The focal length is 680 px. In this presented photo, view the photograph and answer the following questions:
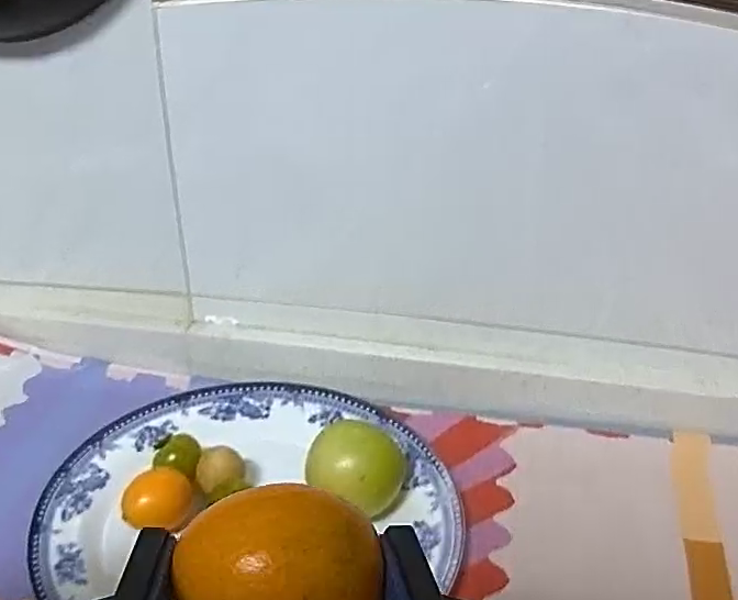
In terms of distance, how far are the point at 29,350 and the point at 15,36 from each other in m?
0.224

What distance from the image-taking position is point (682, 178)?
0.326 m

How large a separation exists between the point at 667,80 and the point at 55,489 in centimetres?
38.2

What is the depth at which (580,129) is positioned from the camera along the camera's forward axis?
1.072 feet

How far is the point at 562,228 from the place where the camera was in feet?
1.161

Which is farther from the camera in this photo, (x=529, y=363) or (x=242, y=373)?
(x=242, y=373)

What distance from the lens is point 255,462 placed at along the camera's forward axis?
0.368 metres

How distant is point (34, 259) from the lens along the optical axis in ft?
1.427

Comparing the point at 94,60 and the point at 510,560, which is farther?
the point at 94,60

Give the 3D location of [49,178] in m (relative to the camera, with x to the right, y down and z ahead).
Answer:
(-0.204, -0.083, 0.400)

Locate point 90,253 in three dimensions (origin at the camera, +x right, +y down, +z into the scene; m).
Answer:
(-0.183, -0.033, 0.422)

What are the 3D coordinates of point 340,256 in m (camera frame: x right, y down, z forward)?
(-0.016, -0.025, 0.389)

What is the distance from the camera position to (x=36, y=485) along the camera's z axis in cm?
34.7

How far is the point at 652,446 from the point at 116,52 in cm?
38.5

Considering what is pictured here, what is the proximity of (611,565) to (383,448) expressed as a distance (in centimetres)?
13.1

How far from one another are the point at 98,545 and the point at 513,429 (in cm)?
23.9

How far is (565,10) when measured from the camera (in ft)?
0.986

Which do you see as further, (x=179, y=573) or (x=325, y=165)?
(x=325, y=165)

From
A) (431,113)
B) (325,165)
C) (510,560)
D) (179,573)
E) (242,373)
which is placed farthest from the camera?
(242,373)

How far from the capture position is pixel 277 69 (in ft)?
1.127

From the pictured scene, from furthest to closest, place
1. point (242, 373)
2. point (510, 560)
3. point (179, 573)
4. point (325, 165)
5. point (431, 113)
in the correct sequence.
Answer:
point (242, 373) → point (325, 165) → point (431, 113) → point (510, 560) → point (179, 573)

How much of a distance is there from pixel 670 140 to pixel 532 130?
0.073 metres

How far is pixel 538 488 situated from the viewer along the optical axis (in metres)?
0.354
